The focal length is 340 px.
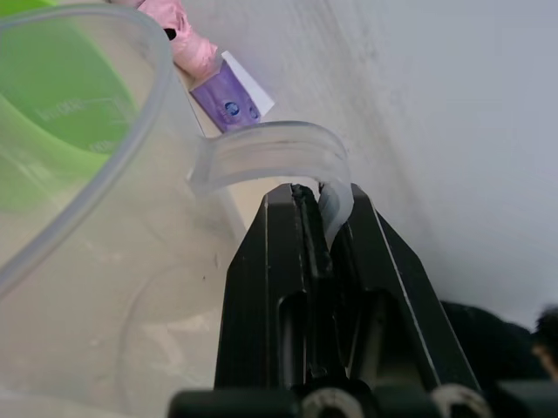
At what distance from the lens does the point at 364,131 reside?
73.9 cm

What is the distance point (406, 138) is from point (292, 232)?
0.748m

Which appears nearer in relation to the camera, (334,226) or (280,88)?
(334,226)

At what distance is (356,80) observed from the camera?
26.82 inches

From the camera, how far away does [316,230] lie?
6.7cm

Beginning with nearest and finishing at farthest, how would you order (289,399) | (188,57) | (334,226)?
(289,399) < (334,226) < (188,57)

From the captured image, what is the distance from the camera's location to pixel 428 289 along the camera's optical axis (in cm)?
6.2

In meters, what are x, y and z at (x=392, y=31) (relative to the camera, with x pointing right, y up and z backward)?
(0.207, 0.319, -0.624)

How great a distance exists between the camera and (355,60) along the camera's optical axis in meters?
0.660

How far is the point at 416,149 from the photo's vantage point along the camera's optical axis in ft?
2.487

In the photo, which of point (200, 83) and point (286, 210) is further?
point (200, 83)

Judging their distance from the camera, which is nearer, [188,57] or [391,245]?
[391,245]

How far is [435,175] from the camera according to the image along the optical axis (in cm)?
79.0

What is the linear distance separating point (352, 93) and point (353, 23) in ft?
0.426

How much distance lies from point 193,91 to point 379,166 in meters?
0.440

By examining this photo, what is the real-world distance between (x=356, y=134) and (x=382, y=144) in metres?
0.065

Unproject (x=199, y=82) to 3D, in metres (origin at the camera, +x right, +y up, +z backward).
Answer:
(-0.138, 0.212, -0.586)

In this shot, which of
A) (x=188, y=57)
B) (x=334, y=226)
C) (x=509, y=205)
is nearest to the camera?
(x=334, y=226)

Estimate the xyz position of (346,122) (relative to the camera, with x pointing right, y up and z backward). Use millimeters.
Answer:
(142, 177, -728)

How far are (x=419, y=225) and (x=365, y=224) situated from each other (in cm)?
86.9

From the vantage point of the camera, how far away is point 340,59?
0.660 m

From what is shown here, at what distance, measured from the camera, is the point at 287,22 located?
2.050 ft
